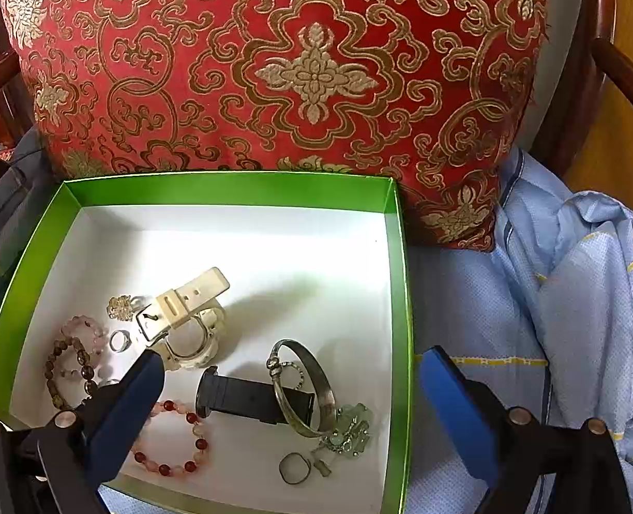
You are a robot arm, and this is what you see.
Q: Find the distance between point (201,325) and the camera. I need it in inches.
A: 7.4 inches.
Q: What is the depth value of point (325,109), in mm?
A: Maybe 148 millimetres.
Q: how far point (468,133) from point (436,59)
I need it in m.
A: About 0.047 metres apart.
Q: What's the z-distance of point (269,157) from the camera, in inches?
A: That's 7.1 inches.
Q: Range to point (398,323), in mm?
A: 154 millimetres, roughly.
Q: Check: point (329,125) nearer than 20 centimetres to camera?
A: Yes
